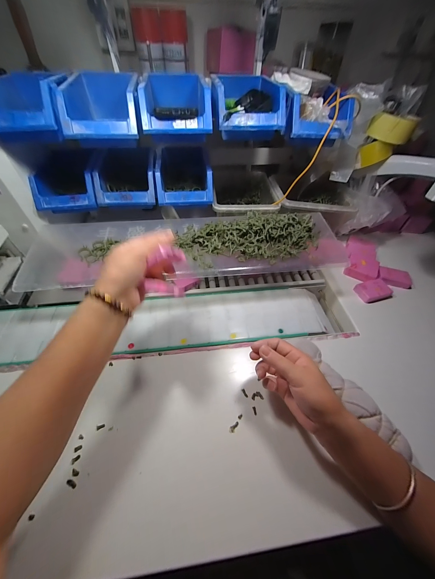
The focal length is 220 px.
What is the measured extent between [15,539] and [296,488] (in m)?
0.336

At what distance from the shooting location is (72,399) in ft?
0.713

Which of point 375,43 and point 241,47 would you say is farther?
point 375,43

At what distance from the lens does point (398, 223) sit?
2.171ft

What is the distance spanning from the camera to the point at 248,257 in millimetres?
421

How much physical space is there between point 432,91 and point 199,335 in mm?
1105

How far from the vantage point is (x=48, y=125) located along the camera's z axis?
1.167ft

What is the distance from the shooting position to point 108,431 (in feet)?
1.073

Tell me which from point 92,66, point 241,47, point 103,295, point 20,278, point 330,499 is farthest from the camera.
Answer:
point 92,66

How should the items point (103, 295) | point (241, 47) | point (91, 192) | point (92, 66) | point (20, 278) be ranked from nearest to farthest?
point (103, 295) < point (20, 278) < point (91, 192) < point (241, 47) < point (92, 66)

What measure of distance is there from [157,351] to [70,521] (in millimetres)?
225

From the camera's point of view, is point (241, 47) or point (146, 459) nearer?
point (146, 459)

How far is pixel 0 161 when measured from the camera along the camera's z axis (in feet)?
1.289

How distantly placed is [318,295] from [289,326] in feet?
0.474

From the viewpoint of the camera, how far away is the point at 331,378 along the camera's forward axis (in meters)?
0.332

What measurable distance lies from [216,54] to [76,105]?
38.5cm

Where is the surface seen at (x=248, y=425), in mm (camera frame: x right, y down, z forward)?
(47, 209, 336)

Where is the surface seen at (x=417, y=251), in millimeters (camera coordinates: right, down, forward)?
(557, -107, 616)

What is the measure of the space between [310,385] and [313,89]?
53.7cm

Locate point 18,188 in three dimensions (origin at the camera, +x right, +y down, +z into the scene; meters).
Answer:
(-0.388, -0.198, 0.431)

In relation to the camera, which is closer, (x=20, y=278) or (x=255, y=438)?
(x=255, y=438)

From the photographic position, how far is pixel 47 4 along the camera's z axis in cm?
53.7

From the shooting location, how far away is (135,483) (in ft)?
0.964
